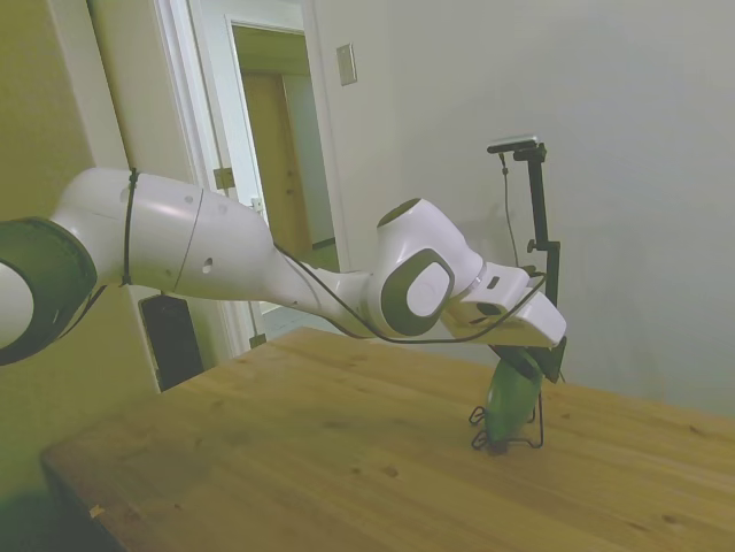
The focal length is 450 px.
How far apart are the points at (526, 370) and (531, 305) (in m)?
0.184
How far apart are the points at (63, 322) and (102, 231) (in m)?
0.081
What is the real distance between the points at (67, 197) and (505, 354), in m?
0.584
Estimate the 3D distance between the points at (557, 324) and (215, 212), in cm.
42.2
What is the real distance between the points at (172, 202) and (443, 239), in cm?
31.5
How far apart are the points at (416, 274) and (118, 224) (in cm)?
30.4
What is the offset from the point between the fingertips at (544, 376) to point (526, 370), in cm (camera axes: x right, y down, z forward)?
-2.3, -0.6, 1.5
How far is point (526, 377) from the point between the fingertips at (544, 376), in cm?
2.8
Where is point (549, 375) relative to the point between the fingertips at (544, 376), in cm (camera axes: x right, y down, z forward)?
-0.7, -0.9, -3.5
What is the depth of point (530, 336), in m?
0.588
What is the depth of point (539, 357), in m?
0.629
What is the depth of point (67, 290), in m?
0.347
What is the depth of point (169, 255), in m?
0.408
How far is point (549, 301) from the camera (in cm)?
56.8
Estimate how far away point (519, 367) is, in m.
0.696
